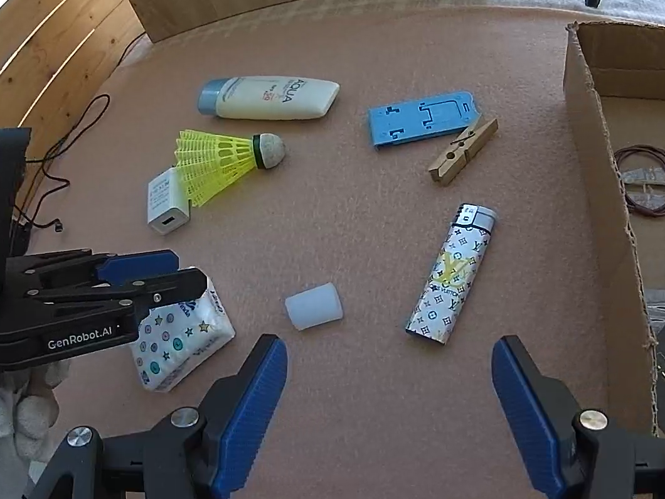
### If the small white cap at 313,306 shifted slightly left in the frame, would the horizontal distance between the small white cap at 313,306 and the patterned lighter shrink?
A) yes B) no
B)

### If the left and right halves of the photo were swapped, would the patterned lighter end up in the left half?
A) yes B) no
A)

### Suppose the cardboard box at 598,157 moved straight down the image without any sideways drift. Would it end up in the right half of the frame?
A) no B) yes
B)

